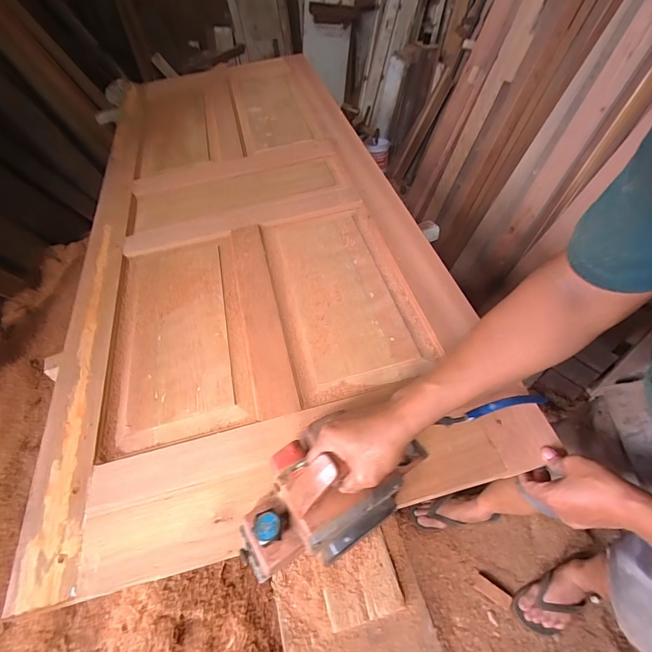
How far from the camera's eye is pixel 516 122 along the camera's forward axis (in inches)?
50.99

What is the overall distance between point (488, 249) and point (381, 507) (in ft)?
3.443

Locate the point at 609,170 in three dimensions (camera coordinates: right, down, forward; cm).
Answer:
(79.3, -43.4, 99.7)

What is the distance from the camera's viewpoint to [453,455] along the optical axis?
538 mm

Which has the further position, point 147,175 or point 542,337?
point 147,175

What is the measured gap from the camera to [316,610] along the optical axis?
0.487m

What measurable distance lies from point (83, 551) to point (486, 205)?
5.597ft

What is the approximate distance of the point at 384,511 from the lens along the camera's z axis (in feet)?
1.471

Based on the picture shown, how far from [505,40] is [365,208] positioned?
34.62 inches

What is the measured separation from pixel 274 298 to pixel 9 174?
1252mm

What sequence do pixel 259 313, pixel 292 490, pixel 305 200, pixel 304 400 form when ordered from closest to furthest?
pixel 292 490 < pixel 304 400 < pixel 259 313 < pixel 305 200

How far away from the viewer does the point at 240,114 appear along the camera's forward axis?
1322mm

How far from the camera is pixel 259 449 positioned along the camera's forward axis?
1.873 feet

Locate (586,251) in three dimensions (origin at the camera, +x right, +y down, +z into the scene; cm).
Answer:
(24.2, -6.9, 33.0)

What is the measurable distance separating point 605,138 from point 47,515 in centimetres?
143.9

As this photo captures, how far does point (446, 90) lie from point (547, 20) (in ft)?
4.246

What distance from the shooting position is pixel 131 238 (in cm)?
93.4

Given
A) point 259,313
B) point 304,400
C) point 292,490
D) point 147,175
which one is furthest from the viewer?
point 147,175

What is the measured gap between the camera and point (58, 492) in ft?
1.799

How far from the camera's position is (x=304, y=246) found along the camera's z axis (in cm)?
85.5

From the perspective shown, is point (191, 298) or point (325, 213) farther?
point (325, 213)

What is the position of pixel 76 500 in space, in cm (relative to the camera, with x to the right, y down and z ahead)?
(-38.7, 27.2, 54.1)
